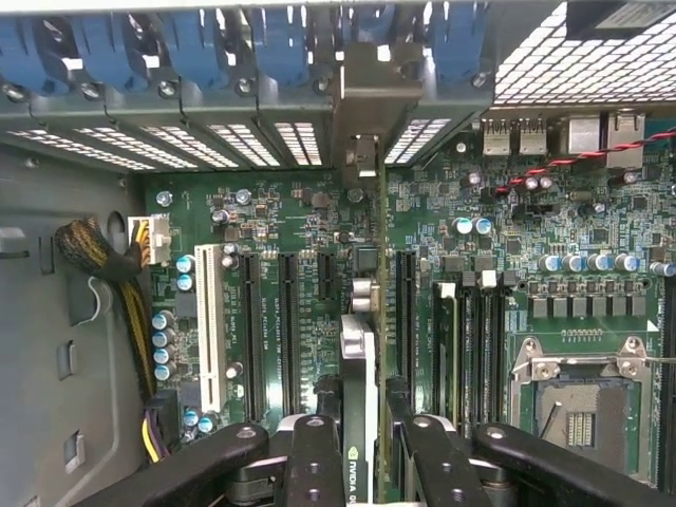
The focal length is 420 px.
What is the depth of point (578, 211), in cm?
21.7
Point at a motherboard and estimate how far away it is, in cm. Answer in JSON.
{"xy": [524, 308], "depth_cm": 22.0}
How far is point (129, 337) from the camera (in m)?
0.21
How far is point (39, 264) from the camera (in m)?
0.15
